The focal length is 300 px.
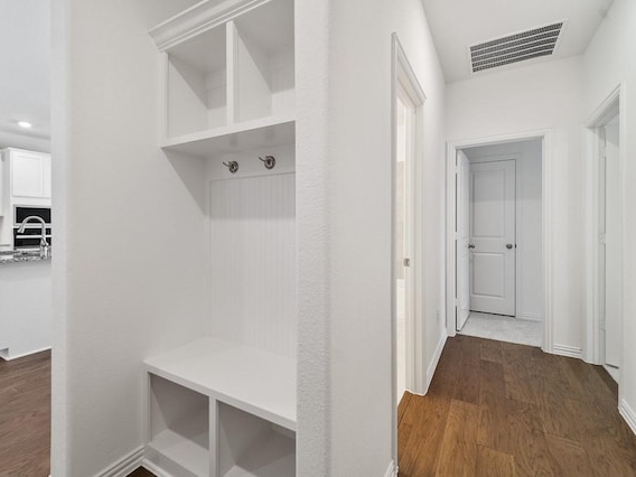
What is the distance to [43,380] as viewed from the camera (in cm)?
235

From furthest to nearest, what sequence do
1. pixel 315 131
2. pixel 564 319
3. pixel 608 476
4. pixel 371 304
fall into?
pixel 564 319 > pixel 608 476 > pixel 371 304 > pixel 315 131

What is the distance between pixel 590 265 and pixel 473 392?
155 cm

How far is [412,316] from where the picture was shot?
215cm

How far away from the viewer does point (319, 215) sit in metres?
0.87

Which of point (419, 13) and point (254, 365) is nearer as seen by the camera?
point (254, 365)

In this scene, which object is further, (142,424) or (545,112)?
(545,112)

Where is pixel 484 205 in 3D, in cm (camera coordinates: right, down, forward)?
(227, -45, 417)

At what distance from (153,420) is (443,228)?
273cm

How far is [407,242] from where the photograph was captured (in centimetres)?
220

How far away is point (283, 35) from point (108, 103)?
0.89 metres

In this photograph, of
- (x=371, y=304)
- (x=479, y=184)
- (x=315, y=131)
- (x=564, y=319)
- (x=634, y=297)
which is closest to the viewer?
(x=315, y=131)

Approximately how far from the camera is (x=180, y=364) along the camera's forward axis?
1503 mm

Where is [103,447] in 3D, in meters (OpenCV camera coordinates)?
(-0.99, 0.96, 1.36)

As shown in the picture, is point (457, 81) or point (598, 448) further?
point (457, 81)

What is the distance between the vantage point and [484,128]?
3.08m

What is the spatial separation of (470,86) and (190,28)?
2.82 metres

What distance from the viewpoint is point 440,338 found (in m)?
2.90

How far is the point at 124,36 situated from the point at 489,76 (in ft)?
10.5

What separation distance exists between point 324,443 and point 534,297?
407 centimetres

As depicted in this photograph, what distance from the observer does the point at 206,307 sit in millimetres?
1852

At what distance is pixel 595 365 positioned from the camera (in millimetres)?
2632

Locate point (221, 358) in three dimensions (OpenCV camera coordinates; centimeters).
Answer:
(-51, 63, 157)
